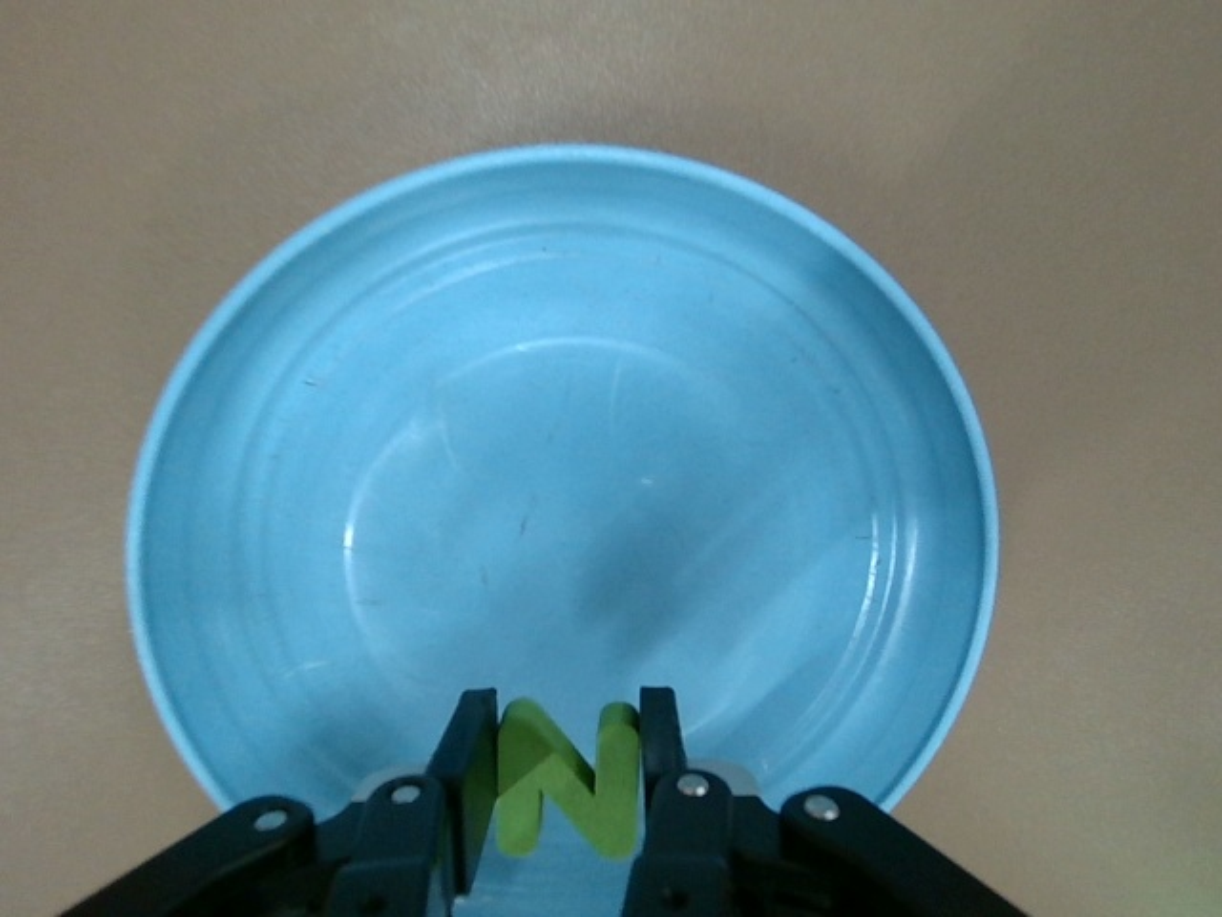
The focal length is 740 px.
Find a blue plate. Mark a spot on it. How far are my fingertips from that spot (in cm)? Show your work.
Where the fingertips would meet: at (566, 730), depth ~ 16.4 cm
Blue plate: at (566, 428), depth ~ 18.1 cm
Forward = object depth - fingertip depth = 18.1 - 16.4 = 1.7 cm
Right of the fingertips ~ -0.1 cm
Down from the fingertips ~ -6.8 cm
Distance = sqrt(forward**2 + right**2 + down**2) = sqrt(1.7**2 + (-0.1)**2 + (-6.8)**2) = 7.0 cm
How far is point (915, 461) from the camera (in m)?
0.177
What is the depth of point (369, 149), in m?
0.164
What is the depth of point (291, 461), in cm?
17.6
